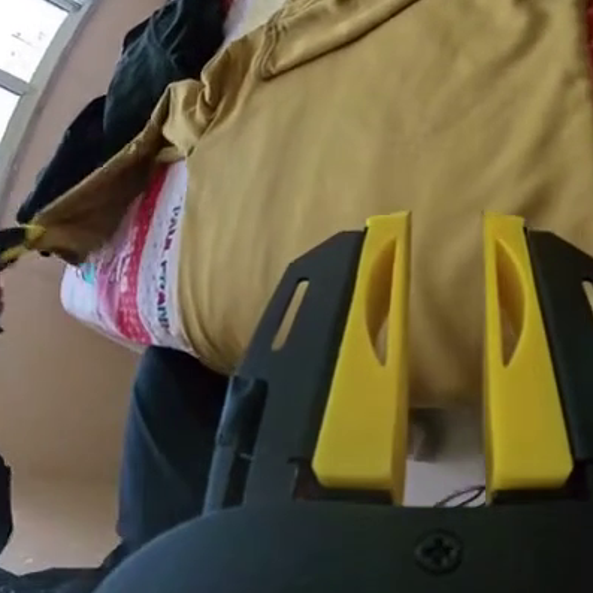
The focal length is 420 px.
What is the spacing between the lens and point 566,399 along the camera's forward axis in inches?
2.45

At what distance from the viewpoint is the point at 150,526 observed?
490mm

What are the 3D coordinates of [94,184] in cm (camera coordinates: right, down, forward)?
(-37.5, -18.3, 72.6)

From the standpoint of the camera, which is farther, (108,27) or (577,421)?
(108,27)

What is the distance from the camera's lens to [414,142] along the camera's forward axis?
25.7cm

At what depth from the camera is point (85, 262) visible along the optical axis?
2.944 ft

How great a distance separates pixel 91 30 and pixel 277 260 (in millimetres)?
1870

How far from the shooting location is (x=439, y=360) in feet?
0.726

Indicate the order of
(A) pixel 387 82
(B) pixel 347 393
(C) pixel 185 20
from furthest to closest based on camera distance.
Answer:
(C) pixel 185 20 > (A) pixel 387 82 > (B) pixel 347 393

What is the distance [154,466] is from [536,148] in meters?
0.542

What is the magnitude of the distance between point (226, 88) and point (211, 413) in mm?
411

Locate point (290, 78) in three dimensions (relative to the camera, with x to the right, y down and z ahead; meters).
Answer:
(-0.017, -0.230, 0.418)

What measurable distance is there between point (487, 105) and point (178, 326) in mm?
415

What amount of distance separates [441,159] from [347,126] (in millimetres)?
110

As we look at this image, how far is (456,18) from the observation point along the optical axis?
0.798 feet

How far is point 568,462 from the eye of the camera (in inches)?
2.18

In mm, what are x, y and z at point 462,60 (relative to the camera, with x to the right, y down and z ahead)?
(104, -158, 235)

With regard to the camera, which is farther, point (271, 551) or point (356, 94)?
point (356, 94)

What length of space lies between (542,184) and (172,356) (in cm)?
51.5

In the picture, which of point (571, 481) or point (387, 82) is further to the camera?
point (387, 82)

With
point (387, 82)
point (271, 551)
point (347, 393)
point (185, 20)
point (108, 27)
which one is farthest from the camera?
point (108, 27)

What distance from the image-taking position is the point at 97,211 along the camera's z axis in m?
0.777

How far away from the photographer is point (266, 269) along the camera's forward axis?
36.3 centimetres
